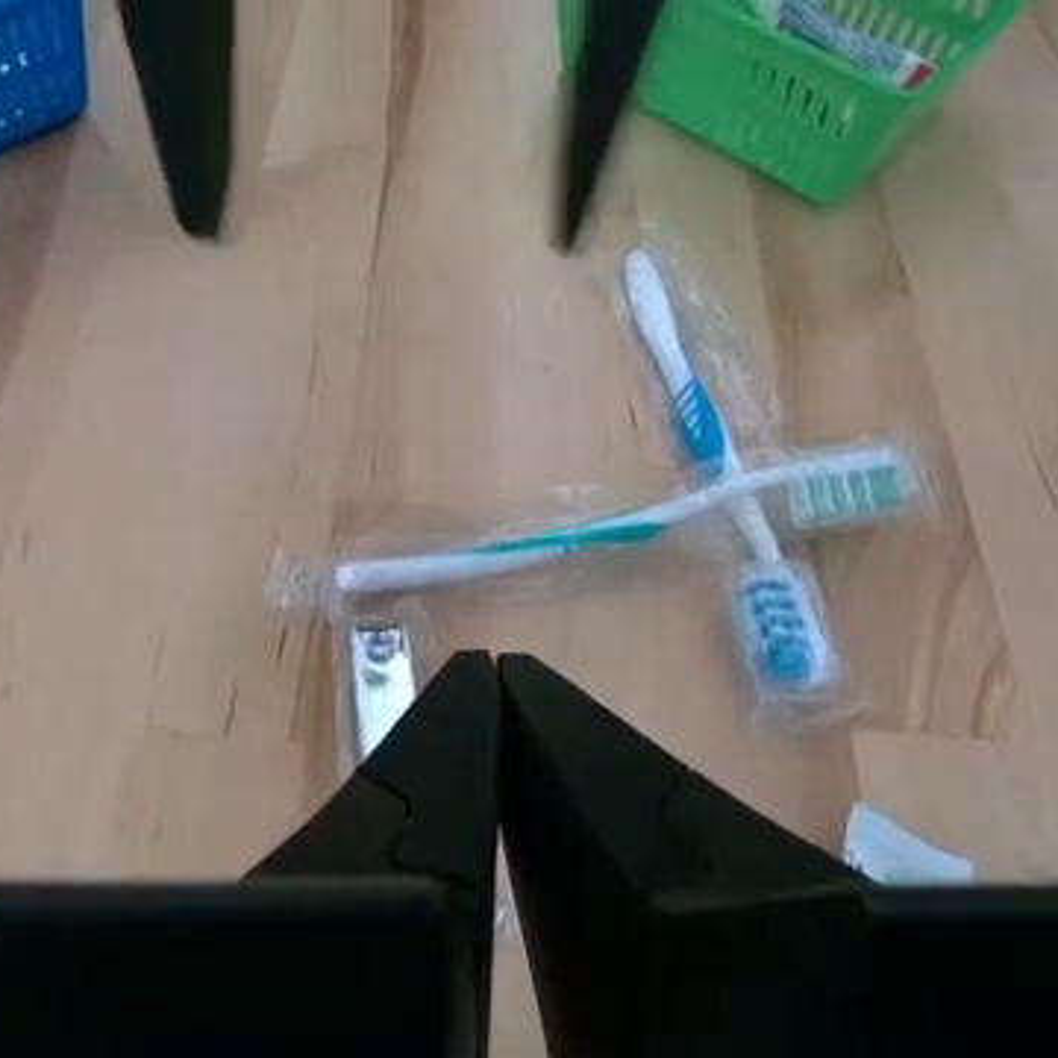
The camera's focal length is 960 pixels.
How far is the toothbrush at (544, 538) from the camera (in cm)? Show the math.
Actual span ≈ 16.1 cm
Edges: (337, 584), (905, 459)
Span in pixels = sqrt((905 - 337)^2 + (584 - 459)^2) = 582 px
Distance = focal length * actual span / span in pixels = 960 * 16.1 / 582 = 26.6 cm
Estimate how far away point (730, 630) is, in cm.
25.7
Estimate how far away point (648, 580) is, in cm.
26.5
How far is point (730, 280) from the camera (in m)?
0.33
